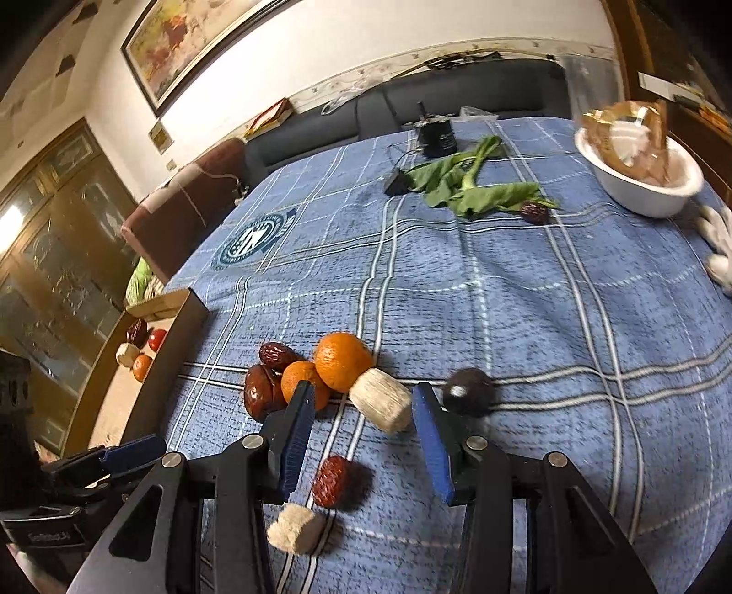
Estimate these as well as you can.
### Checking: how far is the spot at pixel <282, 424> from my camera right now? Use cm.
8.8 centimetres.

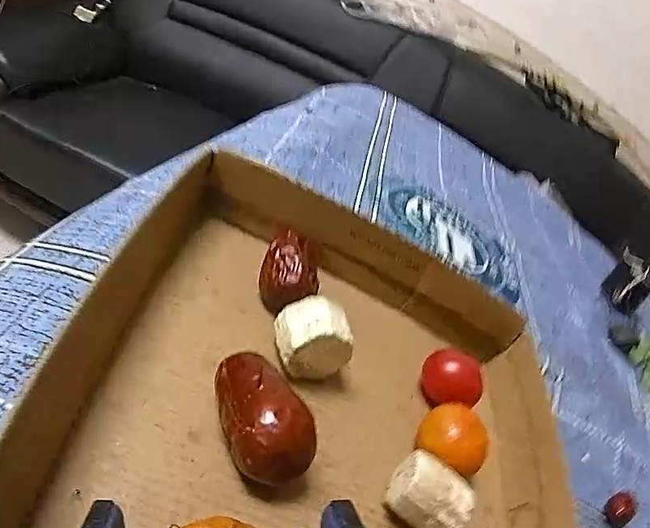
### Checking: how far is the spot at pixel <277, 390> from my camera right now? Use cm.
15.2 centimetres.

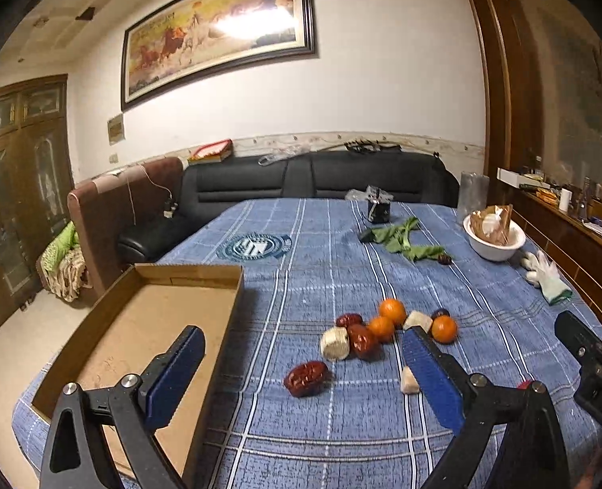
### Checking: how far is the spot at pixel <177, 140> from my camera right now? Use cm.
173.8 centimetres.

